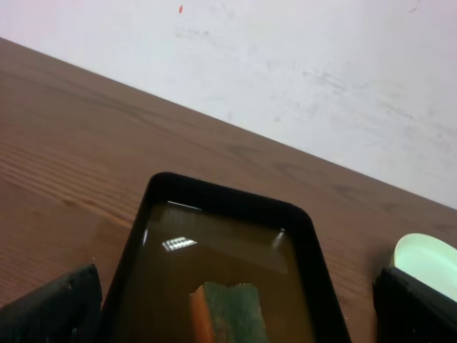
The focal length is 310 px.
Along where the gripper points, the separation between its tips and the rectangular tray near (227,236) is 20.8 cm.
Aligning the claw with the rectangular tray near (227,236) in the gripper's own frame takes 1.3 cm left and 14.5 cm down.
